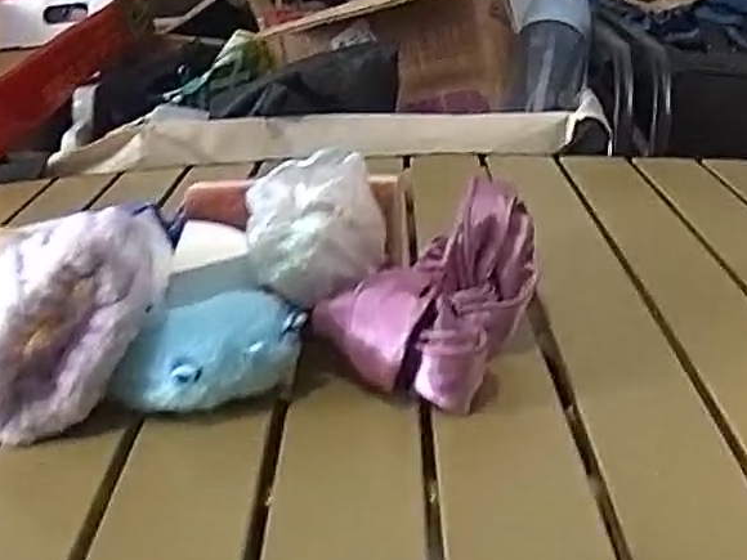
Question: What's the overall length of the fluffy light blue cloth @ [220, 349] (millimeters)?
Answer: I'd guess 80 mm.

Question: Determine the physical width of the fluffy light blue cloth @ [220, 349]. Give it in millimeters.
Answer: Maybe 43 mm.

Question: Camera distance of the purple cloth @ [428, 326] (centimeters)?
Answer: About 38.1 cm.

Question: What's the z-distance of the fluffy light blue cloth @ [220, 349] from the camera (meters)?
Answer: 0.370 m, roughly.

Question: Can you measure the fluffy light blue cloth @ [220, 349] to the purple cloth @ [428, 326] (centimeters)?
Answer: I get 8.3 cm.

